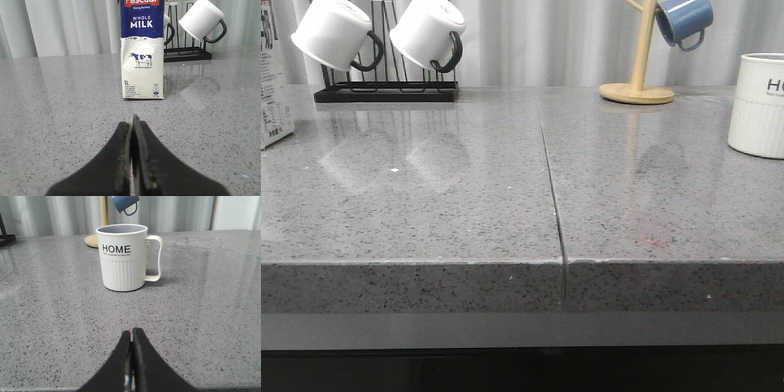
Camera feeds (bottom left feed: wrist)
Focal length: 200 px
**how far sideways is the cup at pixel (123,257) from the tool tip**
1.3 centimeters to the left

**What vertical correction in the tool frame aligns the tool tip with the cup at pixel (123,257)?**
0.8 centimeters up

**What is the depth value of the cup at pixel (123,257)?**
31.0 centimeters

